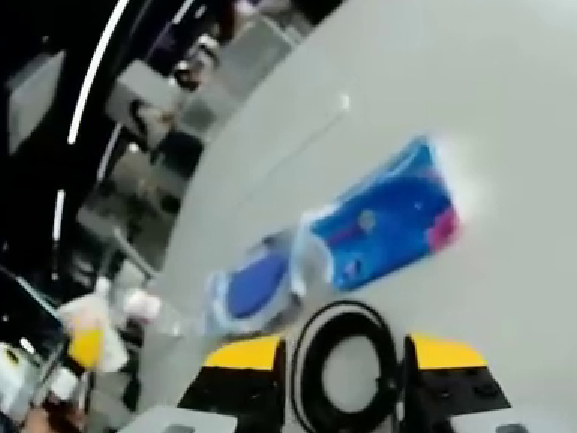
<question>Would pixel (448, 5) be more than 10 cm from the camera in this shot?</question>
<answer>yep</answer>
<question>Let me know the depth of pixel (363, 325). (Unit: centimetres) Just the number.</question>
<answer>22</answer>
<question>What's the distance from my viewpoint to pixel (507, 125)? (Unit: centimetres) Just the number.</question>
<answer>20</answer>
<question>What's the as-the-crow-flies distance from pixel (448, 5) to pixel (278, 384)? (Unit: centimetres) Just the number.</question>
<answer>49</answer>
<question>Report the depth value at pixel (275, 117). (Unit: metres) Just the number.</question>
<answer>0.68</answer>
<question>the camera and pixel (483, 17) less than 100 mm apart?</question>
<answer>nope</answer>
